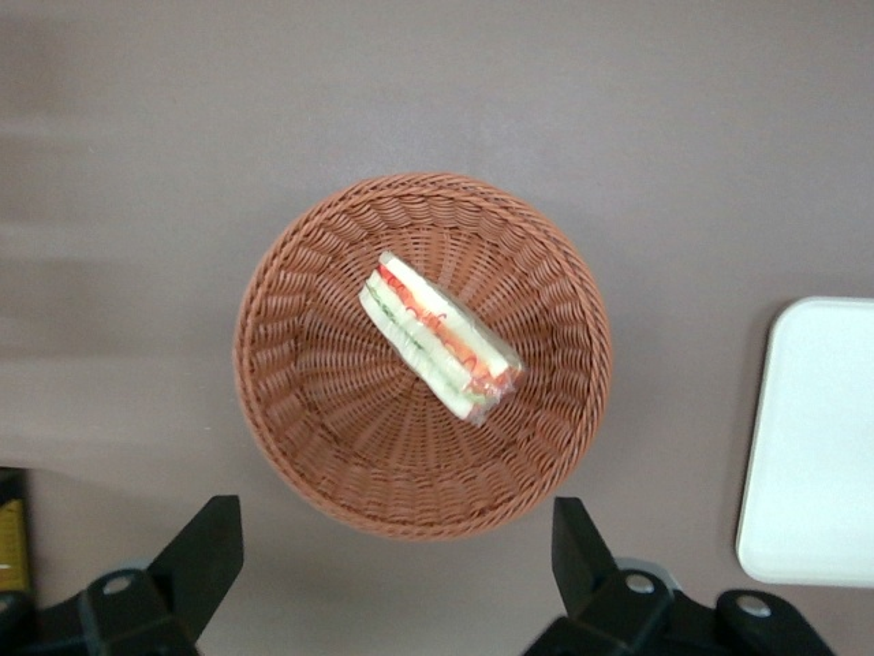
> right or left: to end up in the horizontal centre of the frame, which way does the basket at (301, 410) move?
right
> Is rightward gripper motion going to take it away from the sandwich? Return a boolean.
False
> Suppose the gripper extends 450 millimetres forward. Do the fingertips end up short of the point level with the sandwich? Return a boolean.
False
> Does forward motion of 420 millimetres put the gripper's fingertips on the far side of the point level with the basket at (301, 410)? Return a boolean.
True
